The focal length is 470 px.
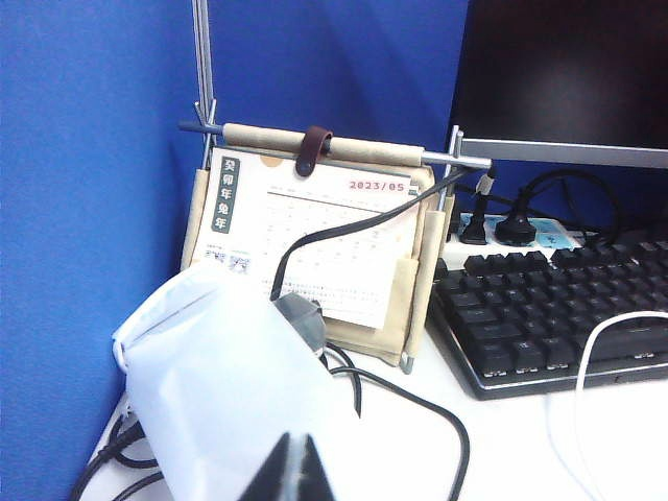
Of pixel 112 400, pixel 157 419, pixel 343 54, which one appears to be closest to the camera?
pixel 157 419

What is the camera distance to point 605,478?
0.919 feet

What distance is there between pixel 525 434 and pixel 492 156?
0.691ft

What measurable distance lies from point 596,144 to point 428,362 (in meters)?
0.23

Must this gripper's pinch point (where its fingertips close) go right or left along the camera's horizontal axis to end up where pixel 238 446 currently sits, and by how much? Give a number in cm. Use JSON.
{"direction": "left", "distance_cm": 3.9}

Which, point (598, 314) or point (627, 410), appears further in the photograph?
point (598, 314)

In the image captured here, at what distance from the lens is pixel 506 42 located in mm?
354

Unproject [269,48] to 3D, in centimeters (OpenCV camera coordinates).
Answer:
(-7.4, -20.4, 47.8)

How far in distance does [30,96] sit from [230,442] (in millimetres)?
178

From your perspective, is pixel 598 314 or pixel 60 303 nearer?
pixel 60 303

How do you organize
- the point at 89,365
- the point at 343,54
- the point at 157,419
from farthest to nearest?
the point at 343,54 > the point at 89,365 > the point at 157,419

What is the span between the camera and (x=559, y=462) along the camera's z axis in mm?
288

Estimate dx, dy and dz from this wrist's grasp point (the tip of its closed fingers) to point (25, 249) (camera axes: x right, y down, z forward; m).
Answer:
(-0.130, -0.039, 0.114)

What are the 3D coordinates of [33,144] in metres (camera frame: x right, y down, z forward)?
(-0.137, -0.048, 0.211)

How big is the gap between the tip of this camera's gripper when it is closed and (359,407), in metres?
0.23

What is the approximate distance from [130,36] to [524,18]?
10.75 inches

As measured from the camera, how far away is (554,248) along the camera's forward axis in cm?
47.0

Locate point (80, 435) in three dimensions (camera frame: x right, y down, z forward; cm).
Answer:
(-14.5, 10.2, 26.4)

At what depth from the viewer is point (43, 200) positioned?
8.67 inches

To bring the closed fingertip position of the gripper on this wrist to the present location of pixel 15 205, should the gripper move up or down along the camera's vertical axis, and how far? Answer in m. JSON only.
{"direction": "up", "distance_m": 0.058}

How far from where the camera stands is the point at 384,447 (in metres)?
0.29

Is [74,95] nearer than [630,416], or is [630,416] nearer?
[74,95]

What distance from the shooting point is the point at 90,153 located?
0.852 ft

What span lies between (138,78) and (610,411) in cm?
39.2

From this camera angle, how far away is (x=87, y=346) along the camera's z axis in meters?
0.27

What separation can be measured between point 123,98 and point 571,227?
49.4 cm

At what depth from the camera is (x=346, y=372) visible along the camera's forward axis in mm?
336
